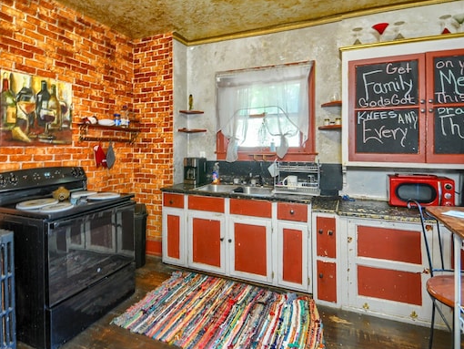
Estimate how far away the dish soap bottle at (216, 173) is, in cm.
361.6
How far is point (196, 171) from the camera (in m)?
3.590
